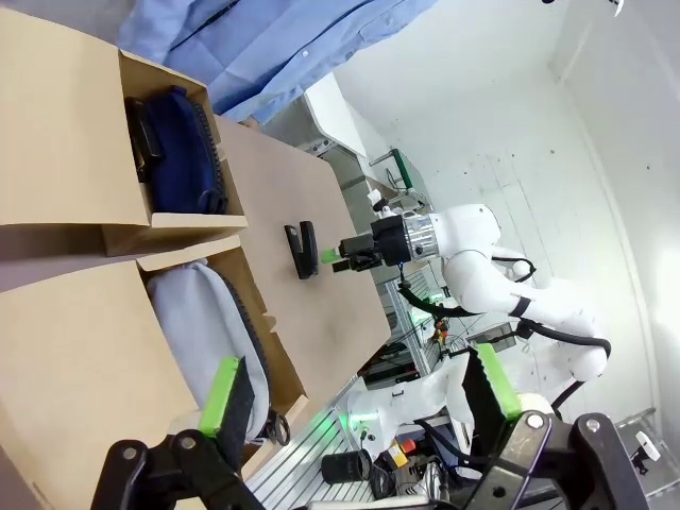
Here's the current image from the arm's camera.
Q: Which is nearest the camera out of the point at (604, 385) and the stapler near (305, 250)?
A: the stapler near (305, 250)
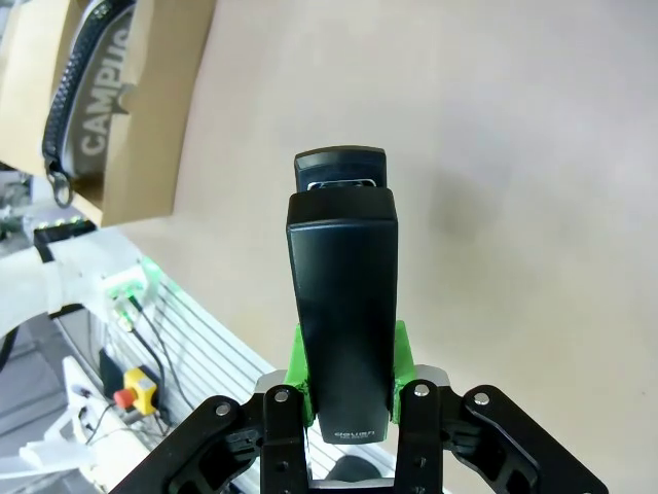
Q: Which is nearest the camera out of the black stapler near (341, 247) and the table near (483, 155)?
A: the black stapler
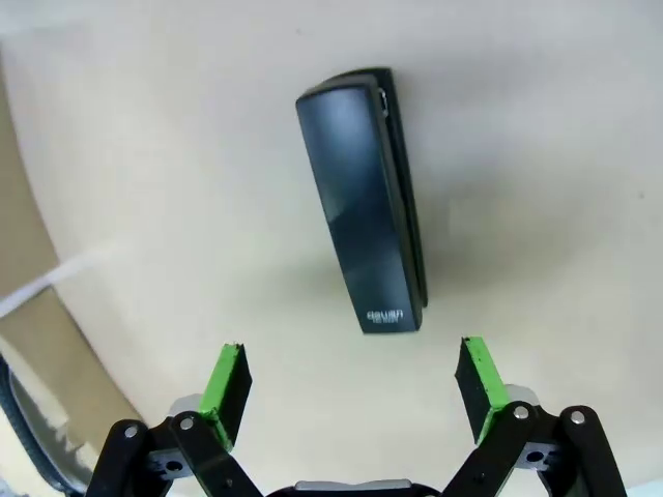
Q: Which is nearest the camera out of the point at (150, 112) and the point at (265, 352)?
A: the point at (150, 112)
